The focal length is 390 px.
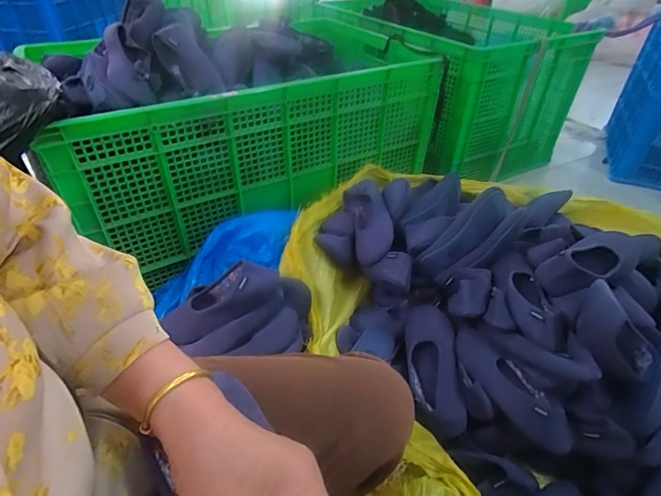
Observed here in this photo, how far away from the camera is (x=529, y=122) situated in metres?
1.68

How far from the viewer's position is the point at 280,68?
1075 mm

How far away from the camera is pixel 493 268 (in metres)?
0.86

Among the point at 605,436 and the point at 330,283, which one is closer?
the point at 605,436

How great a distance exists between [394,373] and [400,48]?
1.22m

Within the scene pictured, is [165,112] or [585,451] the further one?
[165,112]

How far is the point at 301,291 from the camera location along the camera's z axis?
0.86 m

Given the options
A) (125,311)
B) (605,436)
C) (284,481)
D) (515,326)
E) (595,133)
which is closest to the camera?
(284,481)

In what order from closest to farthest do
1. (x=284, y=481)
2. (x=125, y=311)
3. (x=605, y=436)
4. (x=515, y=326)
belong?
(x=284, y=481) → (x=125, y=311) → (x=605, y=436) → (x=515, y=326)

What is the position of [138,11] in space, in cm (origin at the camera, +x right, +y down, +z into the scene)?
(-48.5, -59.5, 99.2)

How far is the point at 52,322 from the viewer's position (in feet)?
0.82

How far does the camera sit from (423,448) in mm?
717

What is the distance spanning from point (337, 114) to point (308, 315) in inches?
21.09

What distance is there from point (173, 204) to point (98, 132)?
23.1cm

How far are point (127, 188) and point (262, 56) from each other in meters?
0.52

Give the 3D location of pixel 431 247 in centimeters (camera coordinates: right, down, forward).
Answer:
(22.8, -0.1, 88.7)

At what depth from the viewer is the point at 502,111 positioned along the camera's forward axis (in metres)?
1.50

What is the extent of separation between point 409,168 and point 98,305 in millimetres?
1149

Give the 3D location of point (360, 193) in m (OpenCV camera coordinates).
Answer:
(0.077, -0.140, 1.010)

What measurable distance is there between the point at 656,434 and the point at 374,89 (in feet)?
3.07

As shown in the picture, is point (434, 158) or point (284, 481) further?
point (434, 158)

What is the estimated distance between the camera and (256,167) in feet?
3.25

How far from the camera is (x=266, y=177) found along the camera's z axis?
1.02 m
